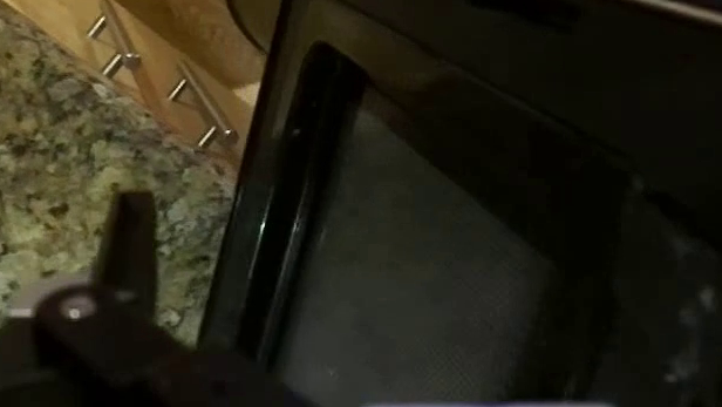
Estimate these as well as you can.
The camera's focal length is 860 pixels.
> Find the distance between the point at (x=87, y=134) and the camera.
39.6 centimetres
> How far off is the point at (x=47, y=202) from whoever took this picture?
40.3 centimetres
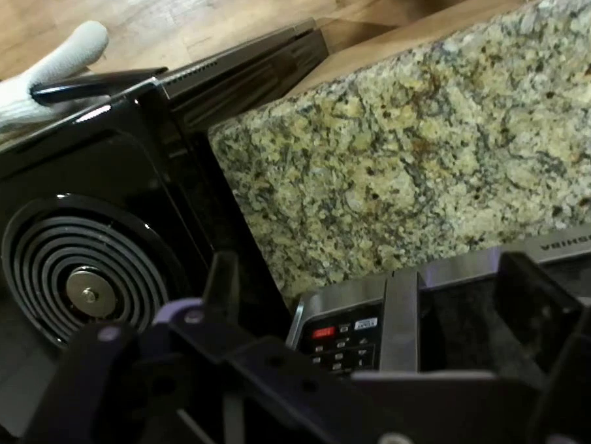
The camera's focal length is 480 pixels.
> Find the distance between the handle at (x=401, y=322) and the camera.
33.2 centimetres
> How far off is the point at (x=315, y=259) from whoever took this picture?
51.8 centimetres
